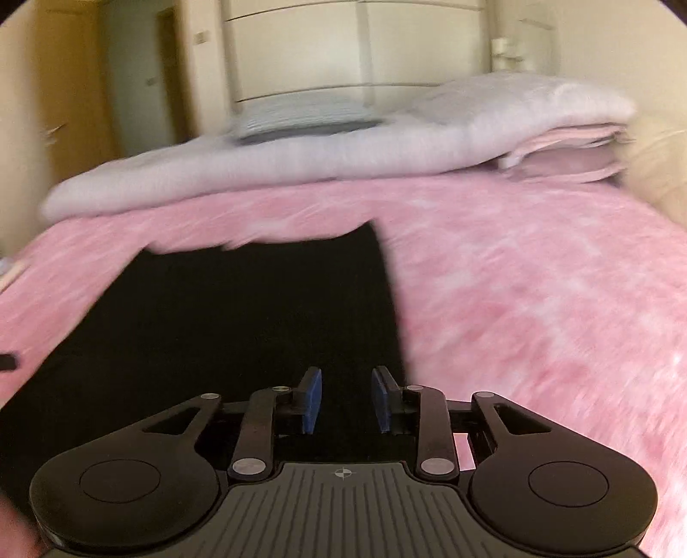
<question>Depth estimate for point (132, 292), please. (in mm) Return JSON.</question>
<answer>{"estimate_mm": 239}</answer>
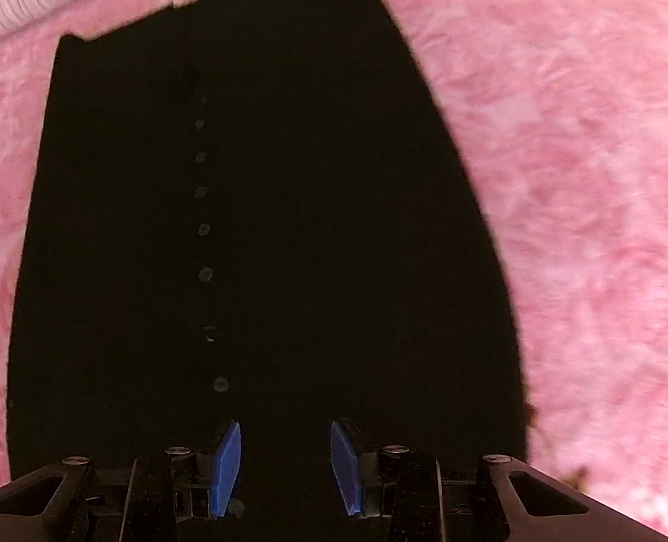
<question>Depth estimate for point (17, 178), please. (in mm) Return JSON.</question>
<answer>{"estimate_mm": 447}</answer>
